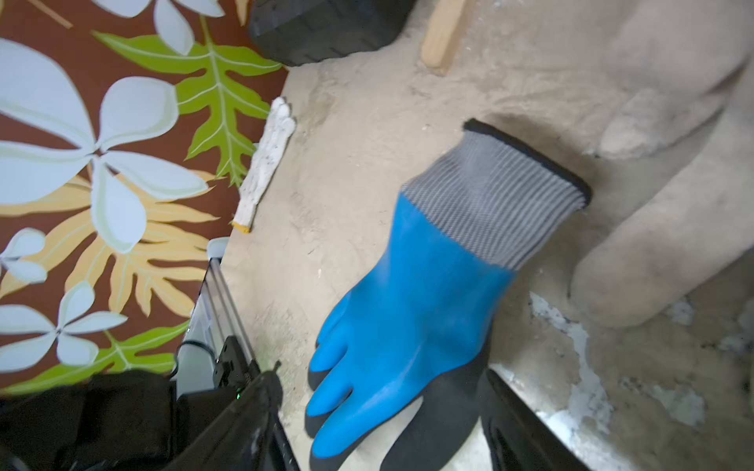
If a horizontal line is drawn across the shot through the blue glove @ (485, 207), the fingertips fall below it.
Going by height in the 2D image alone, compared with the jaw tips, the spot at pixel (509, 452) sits lower.
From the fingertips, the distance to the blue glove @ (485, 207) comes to 3.6 inches.
